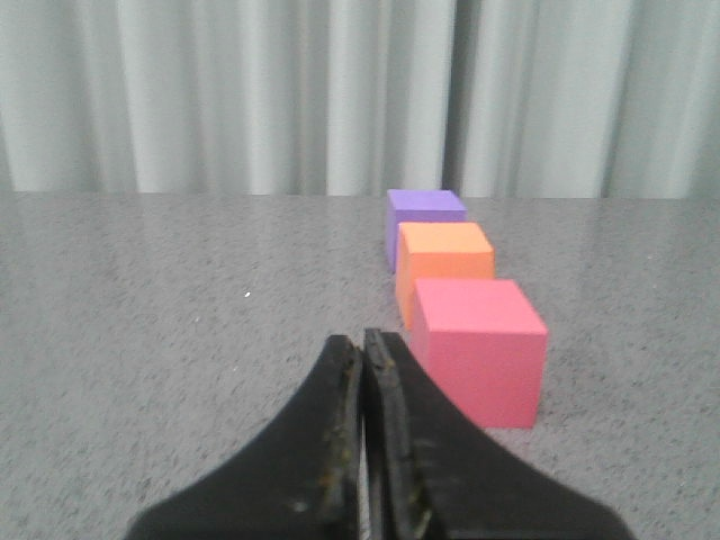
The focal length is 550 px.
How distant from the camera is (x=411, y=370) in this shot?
0.10 metres

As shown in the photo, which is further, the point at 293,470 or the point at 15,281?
the point at 15,281

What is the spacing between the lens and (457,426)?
0.264ft

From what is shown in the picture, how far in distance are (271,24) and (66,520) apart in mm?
536

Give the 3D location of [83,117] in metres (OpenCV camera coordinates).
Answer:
(-0.337, -0.155, 0.677)

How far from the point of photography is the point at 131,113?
25.34 inches

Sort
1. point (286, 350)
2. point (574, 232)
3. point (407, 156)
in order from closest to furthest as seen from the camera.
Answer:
point (286, 350), point (574, 232), point (407, 156)

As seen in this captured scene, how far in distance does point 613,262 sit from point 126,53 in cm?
55.9

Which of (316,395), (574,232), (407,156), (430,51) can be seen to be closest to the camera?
(316,395)

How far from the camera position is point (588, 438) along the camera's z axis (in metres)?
0.29

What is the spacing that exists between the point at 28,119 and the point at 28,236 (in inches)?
7.27

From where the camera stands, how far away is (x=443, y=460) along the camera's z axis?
0.230 ft

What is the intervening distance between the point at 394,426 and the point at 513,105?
68.3 centimetres

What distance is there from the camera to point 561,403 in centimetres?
32.2

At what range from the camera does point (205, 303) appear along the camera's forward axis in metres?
0.42

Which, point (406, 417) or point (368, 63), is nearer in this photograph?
point (406, 417)

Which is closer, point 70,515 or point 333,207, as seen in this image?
point 70,515

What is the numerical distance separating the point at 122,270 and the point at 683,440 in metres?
0.42

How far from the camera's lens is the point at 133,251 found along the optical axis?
0.51 m

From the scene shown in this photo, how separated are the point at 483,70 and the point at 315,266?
34.2cm

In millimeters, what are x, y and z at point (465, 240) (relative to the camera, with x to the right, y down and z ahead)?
(74, -3, 391)

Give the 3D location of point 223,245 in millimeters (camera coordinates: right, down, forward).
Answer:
(-132, 1, 530)

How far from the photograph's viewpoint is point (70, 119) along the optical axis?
26.35 inches
